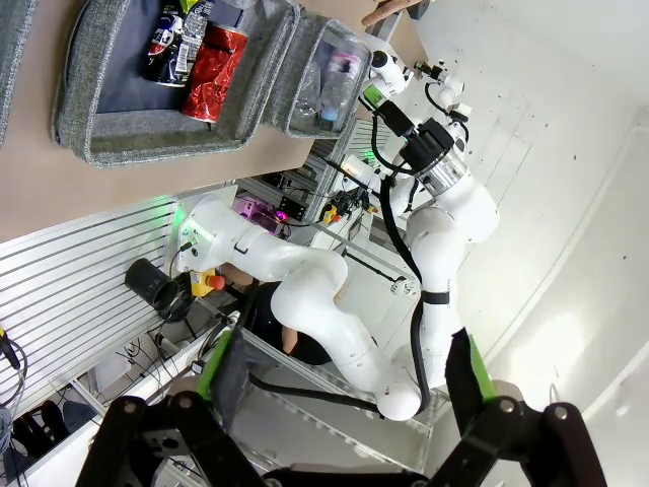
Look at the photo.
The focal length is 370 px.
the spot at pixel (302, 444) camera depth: 91.5 in.
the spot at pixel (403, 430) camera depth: 123.1 in.
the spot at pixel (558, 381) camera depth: 89.4 in.
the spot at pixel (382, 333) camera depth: 157.2 in.
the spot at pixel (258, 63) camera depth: 18.4 in.
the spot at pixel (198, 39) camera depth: 13.7 in.
